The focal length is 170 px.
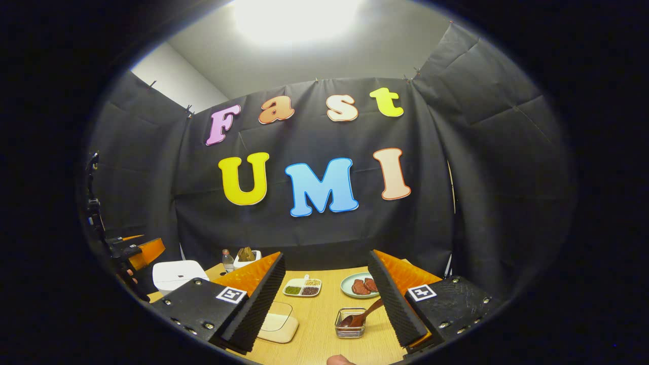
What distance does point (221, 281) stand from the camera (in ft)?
0.245

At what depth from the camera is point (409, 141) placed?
0.850 m

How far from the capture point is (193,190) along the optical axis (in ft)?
2.727

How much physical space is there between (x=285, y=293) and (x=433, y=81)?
1620 mm

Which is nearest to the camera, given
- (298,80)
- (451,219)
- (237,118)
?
(451,219)

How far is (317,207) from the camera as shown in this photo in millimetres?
836

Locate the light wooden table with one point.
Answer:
(325, 317)

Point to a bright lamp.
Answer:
[296,18]

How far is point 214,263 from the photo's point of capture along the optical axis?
0.783m

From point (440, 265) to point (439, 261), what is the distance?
0.126 feet

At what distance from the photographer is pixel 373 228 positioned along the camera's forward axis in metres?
0.791

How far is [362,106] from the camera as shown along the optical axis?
3.026 feet

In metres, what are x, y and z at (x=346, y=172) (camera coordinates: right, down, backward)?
(0.106, -0.074, -0.855)

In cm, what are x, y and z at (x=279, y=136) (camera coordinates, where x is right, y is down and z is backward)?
(-27.2, -32.2, -88.2)

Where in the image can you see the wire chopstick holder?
(350,324)

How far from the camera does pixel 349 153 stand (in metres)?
0.869

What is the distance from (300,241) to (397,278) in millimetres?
788

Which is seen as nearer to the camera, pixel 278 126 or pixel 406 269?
pixel 406 269

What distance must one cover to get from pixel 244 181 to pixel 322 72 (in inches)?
83.65

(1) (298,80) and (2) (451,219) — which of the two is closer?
(2) (451,219)
